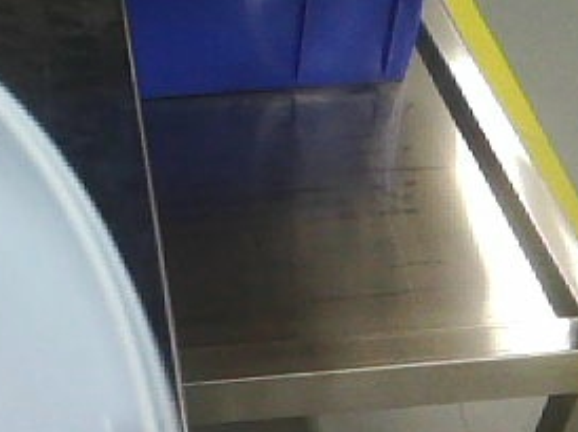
1. Tell me how far into the scene the low steel rack at (382,247) sits, measured from the camera. Tell me briefly.
Roughly 100.8cm.
2. Distance from the low steel rack at (382,247) to the point at (174,11)? Tell me briefly.
About 33.2cm.
3. Depth to the point at (123,159), please. Answer in a sentence.
Its depth is about 42.7cm.
4. Can you tell how far the point at (262,226) is from the camera? Answer in a sentence.
Its depth is about 102.3cm.
5. Could you check which is nearer to the camera, the point at (100,112) or the point at (195,112)? Answer in a sentence.
The point at (100,112) is closest.
6. Estimate the camera's range to the point at (241,85). Answer in a sentence.
That's 118.8cm.
7. Does the gap between the lens and the point at (414,32) exceed 60cm? True or false?
True.
8. For this image, determine the depth of the point at (174,11). Tell me briefly.
109.8cm from the camera.
